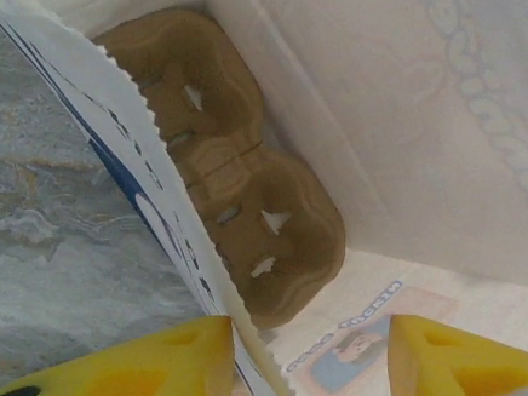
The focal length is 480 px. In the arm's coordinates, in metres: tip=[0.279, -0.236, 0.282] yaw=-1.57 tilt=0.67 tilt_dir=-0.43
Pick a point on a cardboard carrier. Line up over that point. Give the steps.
Cardboard carrier: at (220, 175)
Spot straight below the gripper: (194, 267)
Gap right in the picture ~ 0.010 m
Gap up in the picture ~ 0.060 m
Picture right, in the arm's axes = (cos(yaw), sin(yaw)) = (cos(-1.57), sin(-1.57)) = (0.001, -1.000)
Picture up, in the arm's axes = (-sin(yaw), cos(yaw)) = (1.000, 0.001)
Move = gap right * picture right + gap up * picture up = 0.010 * (0.001, -1.000) + 0.060 * (1.000, 0.001) = (0.060, -0.010) m
New position = tip + move = (0.279, -0.236) + (0.060, -0.010) = (0.339, -0.246) m
Length of the move = sqrt(0.060**2 + (-0.010)**2) = 0.061 m
Lined up before moving (within 0.02 m)? 0.061 >= 0.02, so no
